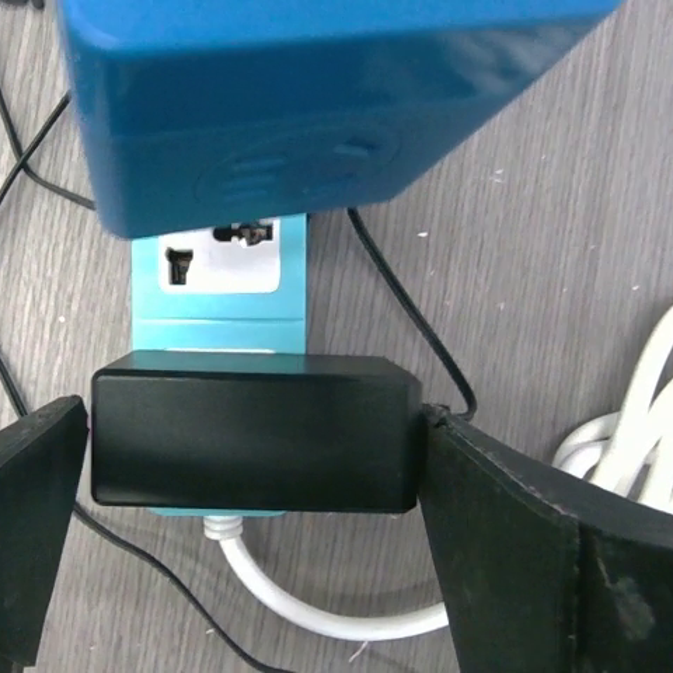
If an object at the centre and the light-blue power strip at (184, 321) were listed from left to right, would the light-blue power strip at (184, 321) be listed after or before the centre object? Before
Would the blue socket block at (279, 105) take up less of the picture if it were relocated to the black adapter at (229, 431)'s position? Yes
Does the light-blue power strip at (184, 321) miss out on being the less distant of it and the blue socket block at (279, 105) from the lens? Yes
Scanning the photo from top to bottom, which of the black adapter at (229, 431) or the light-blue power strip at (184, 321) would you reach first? The light-blue power strip
